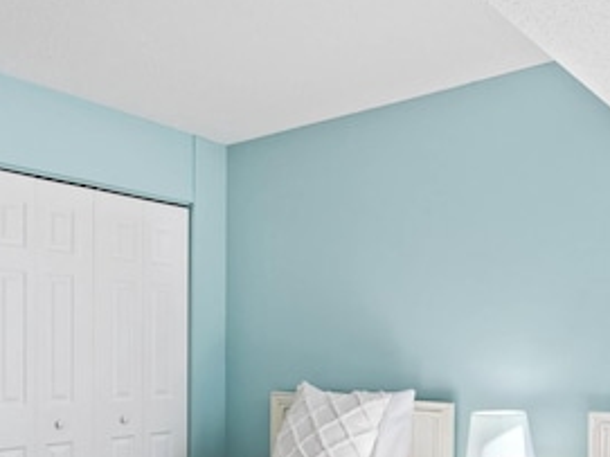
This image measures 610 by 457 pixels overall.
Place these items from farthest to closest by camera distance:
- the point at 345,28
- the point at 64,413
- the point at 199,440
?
the point at 199,440
the point at 64,413
the point at 345,28

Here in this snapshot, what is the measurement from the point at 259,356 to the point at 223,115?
1.29 metres

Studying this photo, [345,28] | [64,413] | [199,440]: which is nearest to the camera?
[345,28]

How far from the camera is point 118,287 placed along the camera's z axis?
3.72 m

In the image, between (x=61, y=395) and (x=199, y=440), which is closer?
(x=61, y=395)

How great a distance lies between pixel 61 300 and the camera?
11.3 feet

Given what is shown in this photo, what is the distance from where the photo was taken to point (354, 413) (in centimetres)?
317

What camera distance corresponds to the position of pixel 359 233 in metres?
3.74

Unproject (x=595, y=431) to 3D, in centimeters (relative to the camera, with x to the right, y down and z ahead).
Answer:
(112, 78, 283)

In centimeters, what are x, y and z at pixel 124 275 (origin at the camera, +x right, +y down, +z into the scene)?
(-91, 25, 377)

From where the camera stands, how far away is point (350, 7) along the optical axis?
2699 millimetres

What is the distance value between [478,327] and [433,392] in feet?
1.21

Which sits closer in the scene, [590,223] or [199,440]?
[590,223]

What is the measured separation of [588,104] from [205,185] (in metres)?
2.04

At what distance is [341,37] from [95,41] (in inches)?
37.0

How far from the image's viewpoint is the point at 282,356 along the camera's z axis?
156 inches

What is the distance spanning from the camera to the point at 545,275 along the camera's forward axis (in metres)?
3.14

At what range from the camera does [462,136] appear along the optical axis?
3.47 metres

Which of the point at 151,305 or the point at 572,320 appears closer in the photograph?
the point at 572,320

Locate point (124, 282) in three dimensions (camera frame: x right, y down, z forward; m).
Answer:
(-0.91, 0.28, 3.76)

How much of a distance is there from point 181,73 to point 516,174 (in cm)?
150

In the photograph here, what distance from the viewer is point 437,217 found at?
3492 mm

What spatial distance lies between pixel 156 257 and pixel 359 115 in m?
1.27
